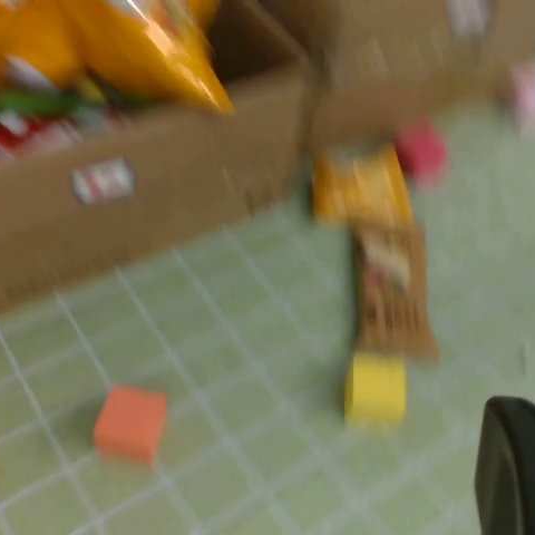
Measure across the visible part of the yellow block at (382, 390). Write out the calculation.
True size ≈ 4.0 cm
Edges: (346, 387), (406, 392)
Size in pixels = √((406 - 346)² + (392 - 387)²) = 60 px
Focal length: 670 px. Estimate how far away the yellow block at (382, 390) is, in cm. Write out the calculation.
Depth = focal length × true size / size in pixels = 670 × 4.0 / 60 = 44.7 cm
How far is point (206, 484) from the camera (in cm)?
44.0
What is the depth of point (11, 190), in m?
0.412
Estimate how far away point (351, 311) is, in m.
0.537
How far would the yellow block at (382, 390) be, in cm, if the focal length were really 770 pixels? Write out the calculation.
Depth = focal length × true size / size in pixels = 770 × 4.0 / 60 = 51.3 cm
